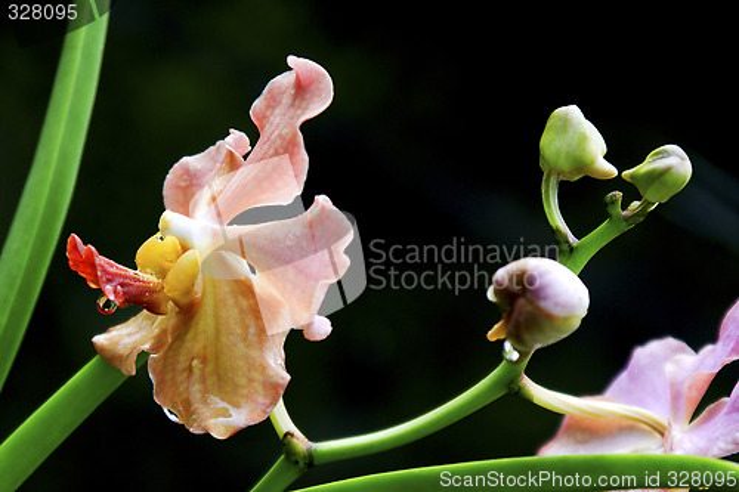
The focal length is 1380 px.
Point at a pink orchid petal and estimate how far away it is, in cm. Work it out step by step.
Location: (220, 361)
Opposite edges: (210, 433), (237, 259)
Size in the image = √((237 - 210)² + (433 - 259)²) = 176 px
True size ≈ 2.5 cm
Distance from the camera = focal length × true size / size in the image = 1380 × 2.5 / 176 = 19.6 cm
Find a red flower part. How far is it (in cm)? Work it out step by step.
Location: (116, 278)
Opposite edges: (67, 248), (166, 308)
Size in the image = √((166 - 67)² + (308 - 248)²) = 116 px
True size ≈ 1.7 cm
Distance from the camera = focal length × true size / size in the image = 1380 × 1.7 / 116 = 20.2 cm
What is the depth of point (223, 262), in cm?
20.0
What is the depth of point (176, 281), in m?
0.198
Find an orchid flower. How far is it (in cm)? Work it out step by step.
Location: (226, 269)
Opposite edges: (170, 417), (309, 62)
Size in the image = √((309 - 170)² + (417 - 62)²) = 381 px
True size ≈ 5.5 cm
Distance from the camera = focal length × true size / size in the image = 1380 × 5.5 / 381 = 19.9 cm
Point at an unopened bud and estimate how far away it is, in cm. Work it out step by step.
Location: (537, 303)
Opposite edges: (488, 333), (584, 284)
Size in the image = √((584 - 488)² + (333 - 284)²) = 108 px
True size ≈ 1.4 cm
Distance from the camera = focal length × true size / size in the image = 1380 × 1.4 / 108 = 17.9 cm
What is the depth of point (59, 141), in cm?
21.4
